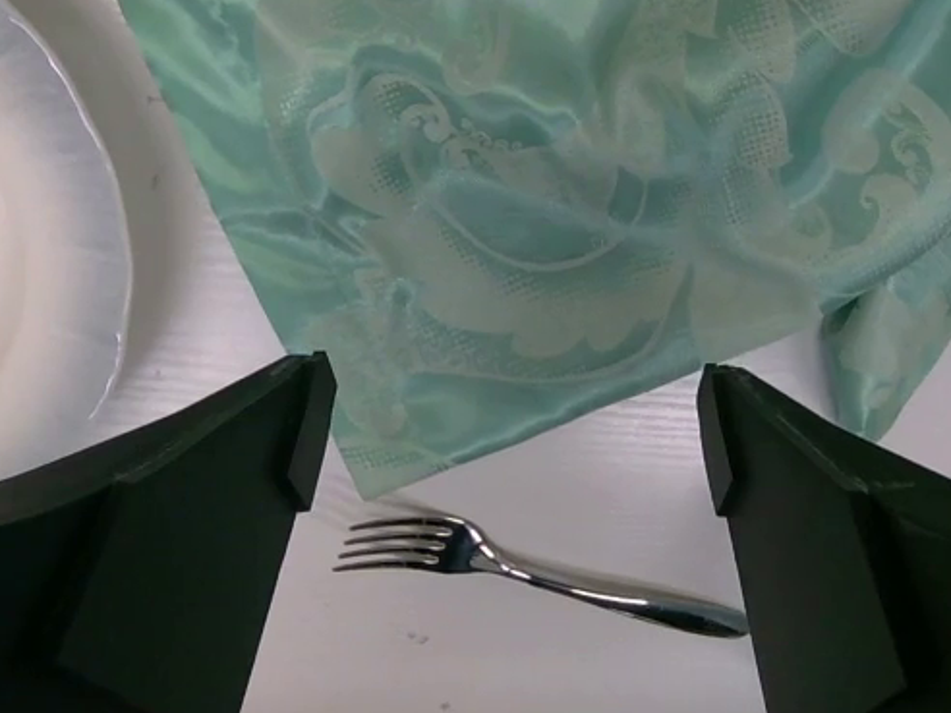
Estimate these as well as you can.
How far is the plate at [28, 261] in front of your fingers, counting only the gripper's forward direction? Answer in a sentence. Moving straight along its axis, the tool tip reaches the level of the plate at [28, 261] after 8.2 cm.
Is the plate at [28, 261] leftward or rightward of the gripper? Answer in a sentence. With the gripper as reference, the plate at [28, 261] sits to the left.
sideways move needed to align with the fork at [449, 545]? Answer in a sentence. Compared with the fingertips, the fork at [449, 545] sits off to the side by 3.1 cm to the left.
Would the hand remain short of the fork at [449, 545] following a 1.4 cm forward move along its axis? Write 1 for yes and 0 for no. 1
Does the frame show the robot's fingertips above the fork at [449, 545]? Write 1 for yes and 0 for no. 1.
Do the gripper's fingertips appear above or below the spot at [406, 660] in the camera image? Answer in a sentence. In the camera image, the gripper's fingertips are above the spot at [406, 660].
